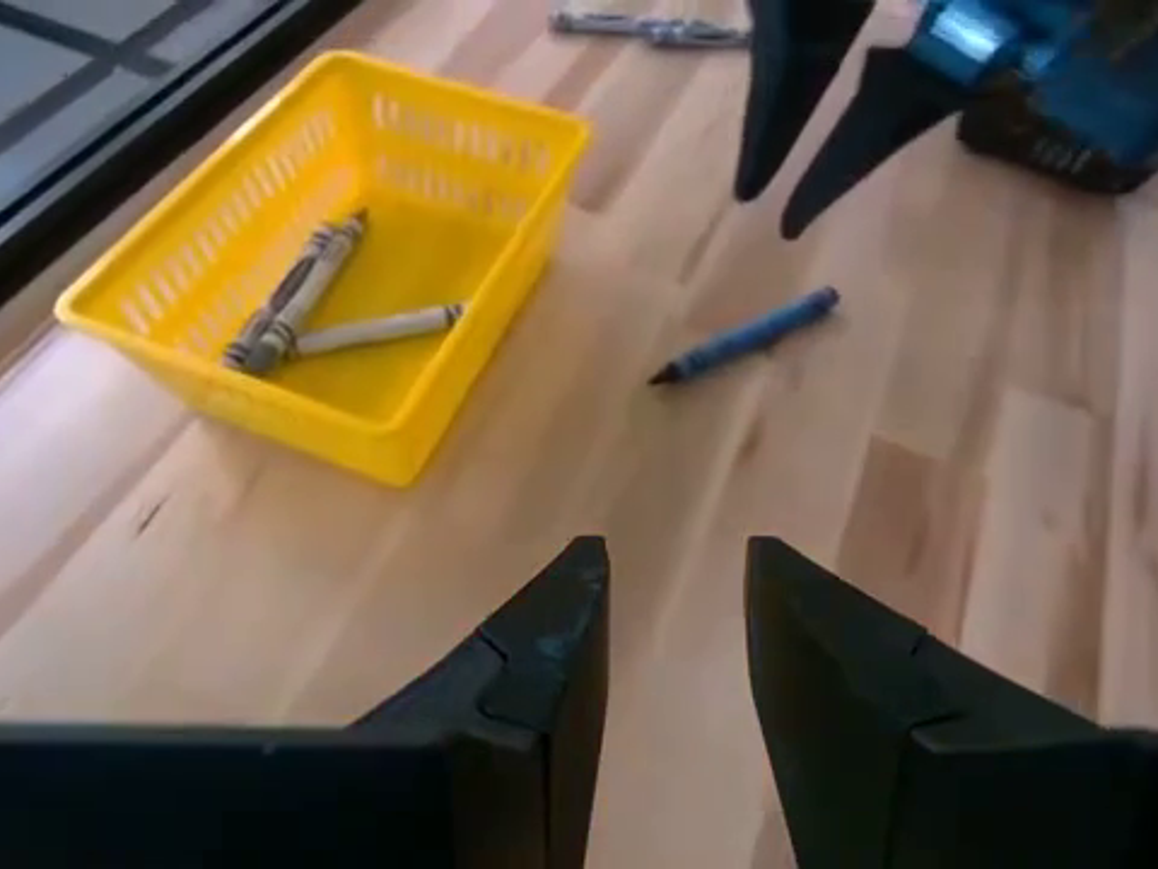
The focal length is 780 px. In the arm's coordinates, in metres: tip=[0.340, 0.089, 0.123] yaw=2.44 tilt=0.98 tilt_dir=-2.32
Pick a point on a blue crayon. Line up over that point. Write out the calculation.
Blue crayon: at (756, 336)
Spot straight below the gripper: (623, 791)
Error right in the image ≈ 0.052 m
Error up in the image ≈ 0.165 m
Image right, in the arm's axes = (cos(yaw), sin(yaw)) = (cos(2.44), sin(2.44)) = (-0.764, 0.645)
Image up, in the arm's axes = (-sin(yaw), cos(yaw)) = (-0.645, -0.764)
Move = error right × image right + error up × image up = 0.052 × (-0.764, 0.645) + 0.165 × (-0.645, -0.764) = (-0.146, -0.093) m
Target = tip + move = (0.340, 0.089) + (-0.146, -0.093) = (0.194, -0.004) m
Distance to move = √((-0.146)² + (-0.093)²) = 0.173 m
Lined up before moving (within 0.02 m)? 0.173 ≥ 0.02, so no
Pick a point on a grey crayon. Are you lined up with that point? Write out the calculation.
Grey crayon: at (428, 322)
Spot straight below the gripper: (623, 791)
Error right in the image ≈ -0.073 m
Error up in the image ≈ 0.159 m
Image right, in the arm's axes = (cos(yaw), sin(yaw)) = (cos(2.44), sin(2.44)) = (-0.764, 0.645)
Image up, in the arm's axes = (-sin(yaw), cos(yaw)) = (-0.645, -0.764)
Move = error right × image right + error up × image up = -0.073 × (-0.764, 0.645) + 0.159 × (-0.645, -0.764) = (-0.047, -0.169) m
Target = tip + move = (0.340, 0.089) + (-0.047, -0.169) = (0.293, -0.080) m
Distance to move = √((-0.047)² + (-0.169)²) = 0.175 m
Lined up (within 0.02 m)? 0.175 ≥ 0.02, so no
